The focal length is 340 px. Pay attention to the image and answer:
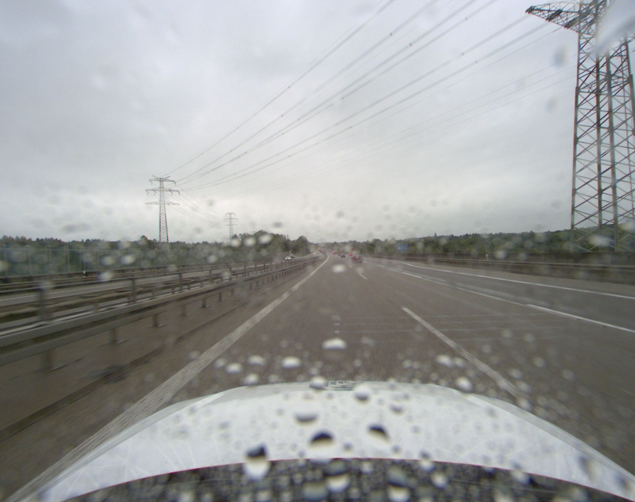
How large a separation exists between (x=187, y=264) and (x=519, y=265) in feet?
164

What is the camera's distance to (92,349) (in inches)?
218

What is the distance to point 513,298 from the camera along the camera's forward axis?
1082 cm

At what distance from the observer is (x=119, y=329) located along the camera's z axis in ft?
20.0

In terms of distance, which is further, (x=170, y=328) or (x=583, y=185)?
(x=583, y=185)

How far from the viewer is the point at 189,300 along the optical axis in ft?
26.2

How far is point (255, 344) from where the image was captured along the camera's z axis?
5956 mm

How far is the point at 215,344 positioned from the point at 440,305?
21.5 ft

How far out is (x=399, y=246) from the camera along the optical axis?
76855 mm

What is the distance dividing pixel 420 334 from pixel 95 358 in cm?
530

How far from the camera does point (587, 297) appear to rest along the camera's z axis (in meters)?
10.5

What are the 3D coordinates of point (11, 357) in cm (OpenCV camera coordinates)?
(-322, 111, 371)

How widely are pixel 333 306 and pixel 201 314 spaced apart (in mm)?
3689

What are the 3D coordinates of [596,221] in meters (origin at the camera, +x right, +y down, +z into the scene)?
(43.20, -4.40, 50.16)

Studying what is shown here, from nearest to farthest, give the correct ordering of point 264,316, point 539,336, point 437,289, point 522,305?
point 539,336, point 264,316, point 522,305, point 437,289

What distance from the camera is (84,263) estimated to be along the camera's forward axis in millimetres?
35081

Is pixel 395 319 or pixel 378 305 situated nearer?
pixel 395 319

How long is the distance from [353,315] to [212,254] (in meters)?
66.3

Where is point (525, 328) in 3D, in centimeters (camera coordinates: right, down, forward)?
(420, 154, 659)

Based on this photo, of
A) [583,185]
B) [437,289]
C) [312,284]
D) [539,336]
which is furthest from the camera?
[583,185]

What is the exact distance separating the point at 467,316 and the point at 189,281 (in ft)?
34.5

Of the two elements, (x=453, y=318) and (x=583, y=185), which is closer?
(x=453, y=318)

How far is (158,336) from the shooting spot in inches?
252
